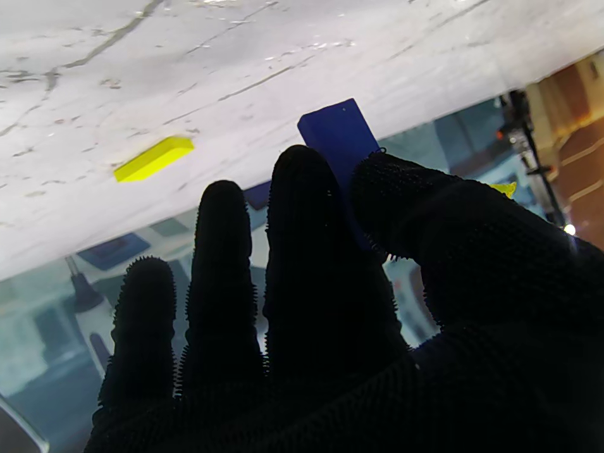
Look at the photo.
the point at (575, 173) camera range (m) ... 1.16
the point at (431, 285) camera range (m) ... 0.07
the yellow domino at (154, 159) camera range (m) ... 0.19
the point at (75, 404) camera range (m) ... 0.49
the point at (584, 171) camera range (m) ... 1.19
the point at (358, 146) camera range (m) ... 0.11
